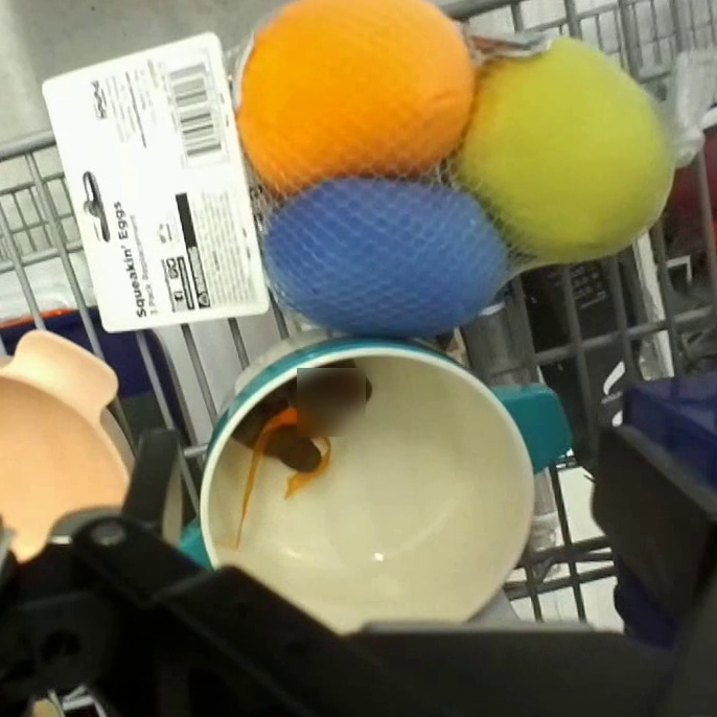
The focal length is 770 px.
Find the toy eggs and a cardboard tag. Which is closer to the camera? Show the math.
Toy eggs: pixel (423, 152), depth ≈ 26.3 cm
Cardboard tag: pixel (156, 187), depth ≈ 29.3 cm
Depths: 26.3 < 29.3
Closer: toy eggs
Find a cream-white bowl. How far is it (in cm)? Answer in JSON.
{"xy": [423, 490], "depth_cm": 34.6}
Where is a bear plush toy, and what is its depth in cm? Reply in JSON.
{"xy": [301, 447], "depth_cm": 32.5}
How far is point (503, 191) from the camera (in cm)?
26.9
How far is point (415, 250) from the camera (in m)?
0.260
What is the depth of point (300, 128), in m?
0.259
